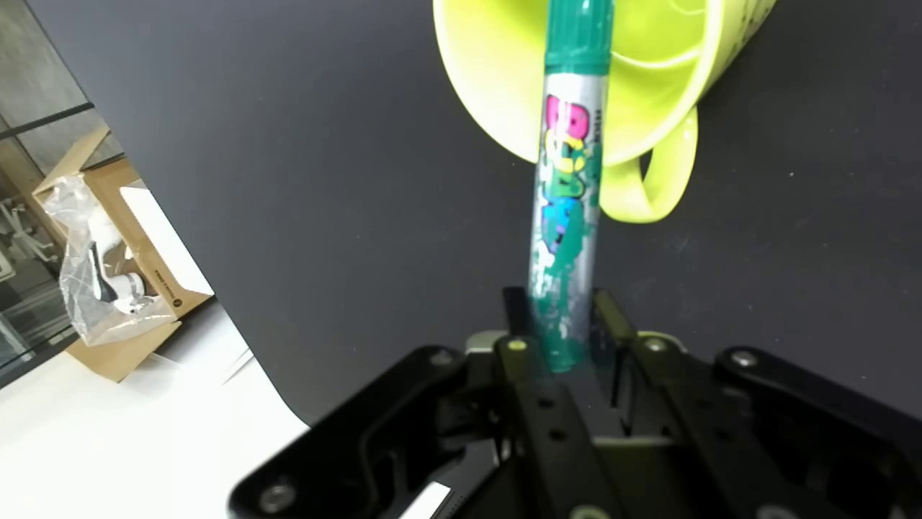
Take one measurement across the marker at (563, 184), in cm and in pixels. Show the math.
Physical size ≈ 1.8 cm
Endpoints: (536, 183), (598, 187)
Apparent size = √((598 − 536)² + (187 − 183)²) = 62 px
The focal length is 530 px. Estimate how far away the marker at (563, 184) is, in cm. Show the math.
Depth = focal length × physical size ÷ apparent size = 530 × 1.8 ÷ 62 = 15.4 cm
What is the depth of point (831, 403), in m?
0.104
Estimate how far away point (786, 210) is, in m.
0.234
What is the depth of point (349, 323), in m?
0.542
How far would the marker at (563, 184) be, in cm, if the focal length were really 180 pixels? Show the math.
Depth = focal length × physical size ÷ apparent size = 180 × 1.8 ÷ 62 = 5.2 cm
